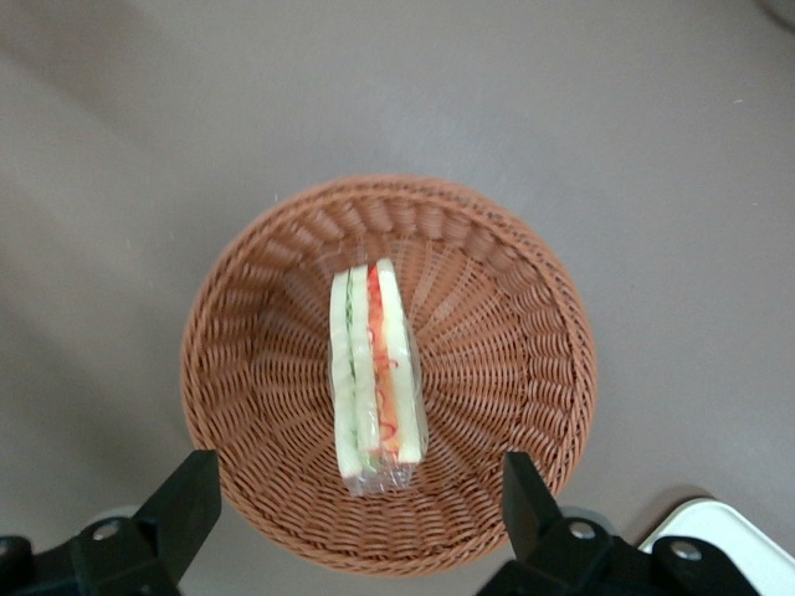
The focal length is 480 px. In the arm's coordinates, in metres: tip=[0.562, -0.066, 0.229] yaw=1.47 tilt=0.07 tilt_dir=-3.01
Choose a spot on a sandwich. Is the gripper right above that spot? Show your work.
Sandwich: at (374, 376)
Spot straight below the gripper: (382, 369)
Gap right in the picture ≈ -0.005 m
Gap up in the picture ≈ -0.003 m
Picture right, in the arm's axes = (cos(yaw), sin(yaw)) = (cos(1.47), sin(1.47)) = (0.101, 0.995)
Picture up, in the arm's axes = (-sin(yaw), cos(yaw)) = (-0.995, 0.101)
Move = gap right × picture right + gap up × picture up = -0.005 × (0.101, 0.995) + (-0.003) × (-0.995, 0.101) = (0.002, -0.005) m
Goal = tip + move = (0.562, -0.066) + (0.002, -0.005) = (0.564, -0.071) m
Length of the move = √(0.002² + (-0.005)²) = 0.005 m
Lined up (within 0.02 m)? 0.005 < 0.02, so yes
